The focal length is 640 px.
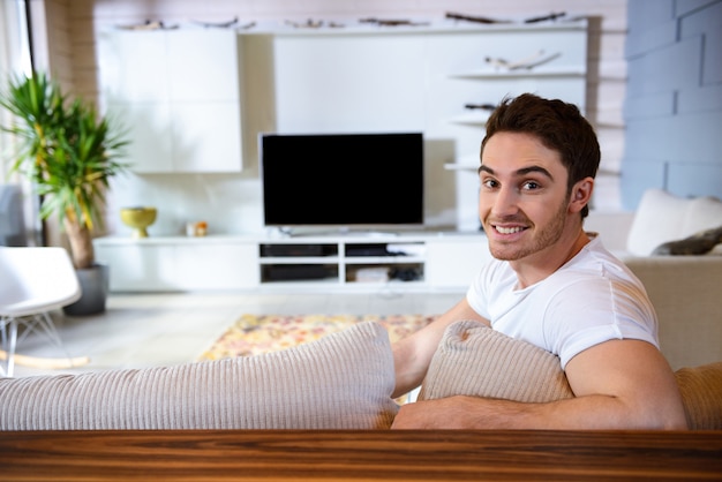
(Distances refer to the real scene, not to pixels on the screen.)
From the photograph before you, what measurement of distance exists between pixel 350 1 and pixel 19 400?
4840mm

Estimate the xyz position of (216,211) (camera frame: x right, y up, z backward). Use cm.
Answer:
(-125, 25, -554)

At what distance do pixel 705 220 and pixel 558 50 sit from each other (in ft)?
7.80

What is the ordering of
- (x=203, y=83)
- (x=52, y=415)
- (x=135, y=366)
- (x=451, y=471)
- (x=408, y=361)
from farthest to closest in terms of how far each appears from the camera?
(x=203, y=83), (x=135, y=366), (x=408, y=361), (x=52, y=415), (x=451, y=471)

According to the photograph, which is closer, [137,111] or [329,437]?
[329,437]

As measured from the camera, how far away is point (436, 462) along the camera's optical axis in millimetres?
775

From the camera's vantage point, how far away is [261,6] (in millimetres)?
5270

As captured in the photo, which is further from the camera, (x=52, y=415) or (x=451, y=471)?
(x=52, y=415)

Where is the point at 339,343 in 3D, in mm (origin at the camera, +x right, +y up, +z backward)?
(-34, -164, -1033)

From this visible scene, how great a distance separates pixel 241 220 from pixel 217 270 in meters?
0.57

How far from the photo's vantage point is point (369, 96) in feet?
17.5

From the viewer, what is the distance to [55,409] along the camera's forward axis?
3.07 feet

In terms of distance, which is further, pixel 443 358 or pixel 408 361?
pixel 408 361

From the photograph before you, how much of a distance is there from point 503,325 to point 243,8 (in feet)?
15.2

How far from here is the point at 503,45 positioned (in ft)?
17.0

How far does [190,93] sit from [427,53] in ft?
6.33

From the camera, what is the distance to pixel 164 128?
515cm

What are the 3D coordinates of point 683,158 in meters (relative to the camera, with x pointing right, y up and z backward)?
(2.04, 0.52, -4.07)

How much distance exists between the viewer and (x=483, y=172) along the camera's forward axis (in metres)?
1.25

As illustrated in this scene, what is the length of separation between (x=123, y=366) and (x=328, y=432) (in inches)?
113

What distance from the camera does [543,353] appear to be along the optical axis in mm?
1049

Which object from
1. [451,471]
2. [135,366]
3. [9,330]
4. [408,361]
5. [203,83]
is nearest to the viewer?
[451,471]

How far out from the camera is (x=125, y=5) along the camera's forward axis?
17.4ft
